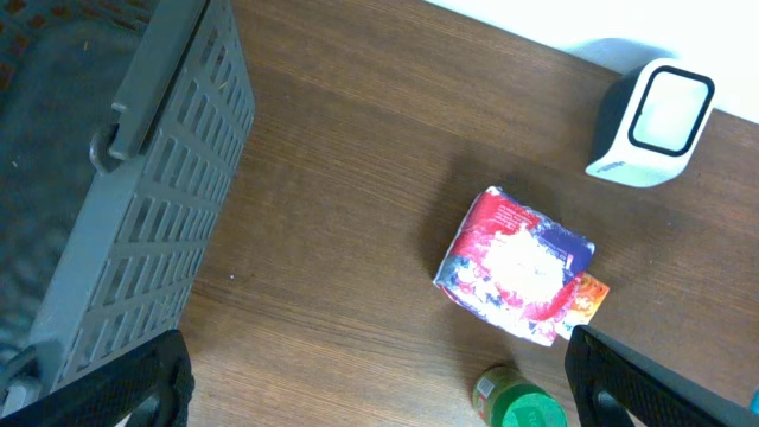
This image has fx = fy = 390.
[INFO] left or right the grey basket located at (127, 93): left
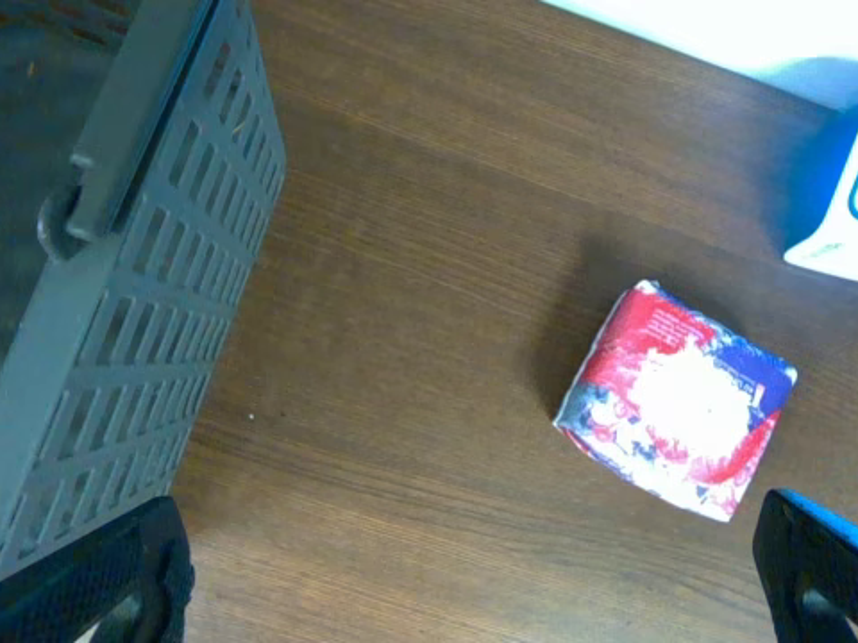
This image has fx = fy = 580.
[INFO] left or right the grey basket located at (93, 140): left
